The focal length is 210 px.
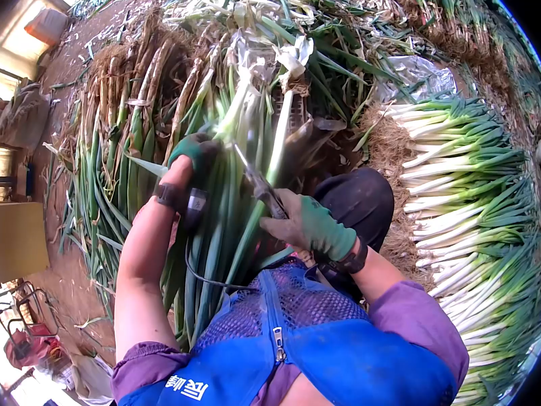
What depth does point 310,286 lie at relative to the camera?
0.278 metres

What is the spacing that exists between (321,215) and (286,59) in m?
0.533

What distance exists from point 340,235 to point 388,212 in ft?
0.599

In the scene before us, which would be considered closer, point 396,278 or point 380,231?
point 396,278

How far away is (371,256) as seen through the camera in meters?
0.314

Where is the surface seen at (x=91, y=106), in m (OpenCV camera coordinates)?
(-0.637, -0.358, 0.477)

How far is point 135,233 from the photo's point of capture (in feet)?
0.874

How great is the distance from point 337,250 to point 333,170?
2.071 ft

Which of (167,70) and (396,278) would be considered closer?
(396,278)

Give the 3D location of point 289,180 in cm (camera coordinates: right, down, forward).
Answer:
(7.3, -8.6, 79.1)

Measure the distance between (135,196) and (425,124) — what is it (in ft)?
3.680

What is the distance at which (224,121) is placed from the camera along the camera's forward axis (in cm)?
47.3

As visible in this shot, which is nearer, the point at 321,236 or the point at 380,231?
the point at 321,236

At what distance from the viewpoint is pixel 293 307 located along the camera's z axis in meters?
0.246

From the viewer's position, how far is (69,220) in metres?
0.866

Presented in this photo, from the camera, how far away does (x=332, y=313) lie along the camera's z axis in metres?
0.235

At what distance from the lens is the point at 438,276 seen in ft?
1.689

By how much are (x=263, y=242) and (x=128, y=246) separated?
1.065 feet

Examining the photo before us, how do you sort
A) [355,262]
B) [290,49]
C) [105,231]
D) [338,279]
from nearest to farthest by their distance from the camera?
1. [355,262]
2. [338,279]
3. [105,231]
4. [290,49]

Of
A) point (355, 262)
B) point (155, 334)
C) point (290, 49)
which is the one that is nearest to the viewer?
point (155, 334)

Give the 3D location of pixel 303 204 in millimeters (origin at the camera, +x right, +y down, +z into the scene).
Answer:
(53, 3, 330)

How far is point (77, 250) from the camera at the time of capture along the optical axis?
877mm

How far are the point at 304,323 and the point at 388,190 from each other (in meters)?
0.322
